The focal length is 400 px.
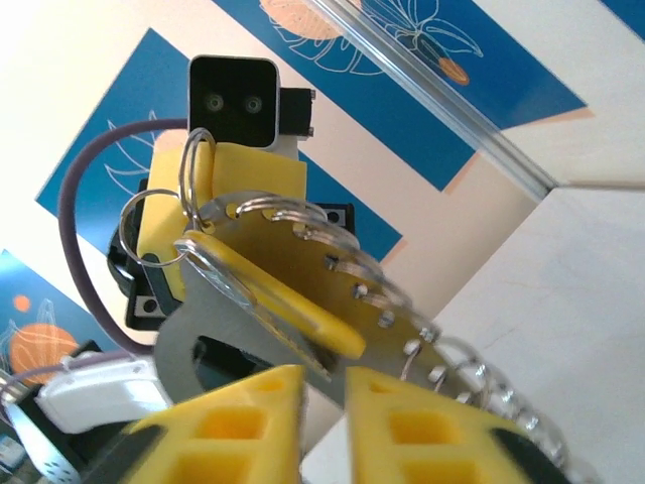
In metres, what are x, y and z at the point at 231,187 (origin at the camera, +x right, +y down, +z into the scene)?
(-0.023, -0.014, 0.103)

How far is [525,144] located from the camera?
0.666 meters

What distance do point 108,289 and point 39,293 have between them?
0.151 meters

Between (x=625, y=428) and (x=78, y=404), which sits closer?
(x=625, y=428)

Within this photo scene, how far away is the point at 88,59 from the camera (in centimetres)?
75.0

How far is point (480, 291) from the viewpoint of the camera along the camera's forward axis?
0.646 m

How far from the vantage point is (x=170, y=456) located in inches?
2.23

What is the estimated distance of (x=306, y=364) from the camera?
0.316ft

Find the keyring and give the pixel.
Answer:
(189,164)

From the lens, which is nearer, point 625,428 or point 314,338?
point 314,338

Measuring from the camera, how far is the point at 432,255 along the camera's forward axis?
0.772m

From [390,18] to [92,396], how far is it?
644 millimetres

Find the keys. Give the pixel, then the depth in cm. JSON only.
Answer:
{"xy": [292, 301], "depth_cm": 9.1}

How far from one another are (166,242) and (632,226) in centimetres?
52.7

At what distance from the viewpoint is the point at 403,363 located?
0.094m

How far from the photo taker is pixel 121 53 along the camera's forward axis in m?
0.745

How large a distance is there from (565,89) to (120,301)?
845 millimetres

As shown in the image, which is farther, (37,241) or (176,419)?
(37,241)

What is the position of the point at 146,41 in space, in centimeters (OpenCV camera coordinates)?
(-32.8, -37.7, 73.9)
